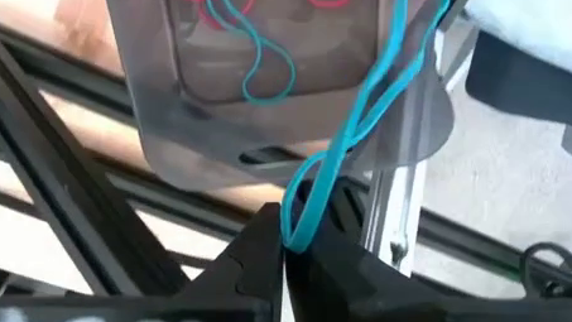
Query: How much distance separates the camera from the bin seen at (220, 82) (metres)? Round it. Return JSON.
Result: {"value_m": 0.25}
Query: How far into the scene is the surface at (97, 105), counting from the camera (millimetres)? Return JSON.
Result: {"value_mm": 223}
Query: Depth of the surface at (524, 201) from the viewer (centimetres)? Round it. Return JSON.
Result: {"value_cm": 144}
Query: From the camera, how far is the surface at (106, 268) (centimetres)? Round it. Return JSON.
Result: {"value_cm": 13}
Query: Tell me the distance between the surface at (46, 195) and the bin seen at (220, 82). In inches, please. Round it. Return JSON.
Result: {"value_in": 5}
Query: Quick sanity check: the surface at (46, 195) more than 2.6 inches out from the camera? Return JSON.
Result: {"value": true}
